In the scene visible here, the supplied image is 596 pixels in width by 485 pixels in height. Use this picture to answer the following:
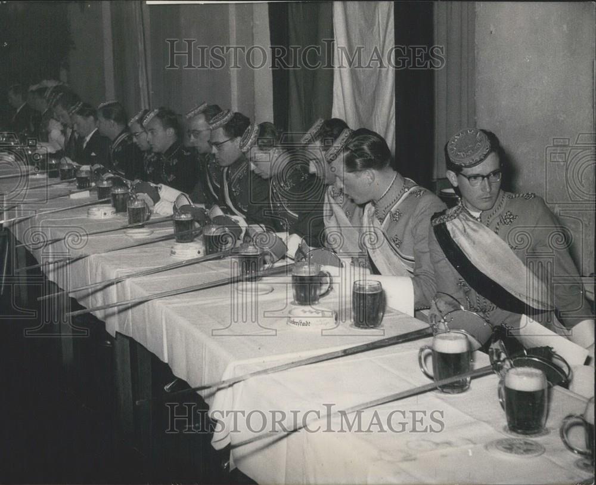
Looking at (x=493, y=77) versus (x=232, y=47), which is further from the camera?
(x=232, y=47)

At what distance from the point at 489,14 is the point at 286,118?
1762 millimetres

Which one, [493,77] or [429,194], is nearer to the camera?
[429,194]

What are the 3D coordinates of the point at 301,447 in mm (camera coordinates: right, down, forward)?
(7, 360, 1251)

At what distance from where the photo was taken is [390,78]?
433 centimetres

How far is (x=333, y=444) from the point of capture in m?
1.18

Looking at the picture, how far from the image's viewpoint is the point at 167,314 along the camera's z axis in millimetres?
1966

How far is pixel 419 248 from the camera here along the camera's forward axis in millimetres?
2699

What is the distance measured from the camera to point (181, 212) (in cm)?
284

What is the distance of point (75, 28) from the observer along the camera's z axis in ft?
31.7

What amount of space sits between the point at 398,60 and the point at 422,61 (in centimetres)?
17

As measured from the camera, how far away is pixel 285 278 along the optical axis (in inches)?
90.3

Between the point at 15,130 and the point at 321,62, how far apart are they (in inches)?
226

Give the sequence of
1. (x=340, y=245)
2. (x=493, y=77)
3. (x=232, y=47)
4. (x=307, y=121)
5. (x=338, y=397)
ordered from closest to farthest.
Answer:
(x=338, y=397) → (x=340, y=245) → (x=493, y=77) → (x=307, y=121) → (x=232, y=47)

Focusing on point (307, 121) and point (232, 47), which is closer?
point (307, 121)

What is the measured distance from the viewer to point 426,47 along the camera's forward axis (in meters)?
4.48

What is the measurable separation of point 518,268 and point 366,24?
251cm

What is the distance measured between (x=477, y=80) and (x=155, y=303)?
9.74ft

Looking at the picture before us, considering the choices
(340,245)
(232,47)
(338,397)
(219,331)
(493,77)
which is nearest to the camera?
(338,397)

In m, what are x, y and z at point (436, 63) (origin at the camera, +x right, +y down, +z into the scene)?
(0.87, -1.12, 4.45)

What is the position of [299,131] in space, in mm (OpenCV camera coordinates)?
(11, -813, 5211)

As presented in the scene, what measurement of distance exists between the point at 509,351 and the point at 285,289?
0.71 metres

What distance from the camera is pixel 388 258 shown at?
9.30ft
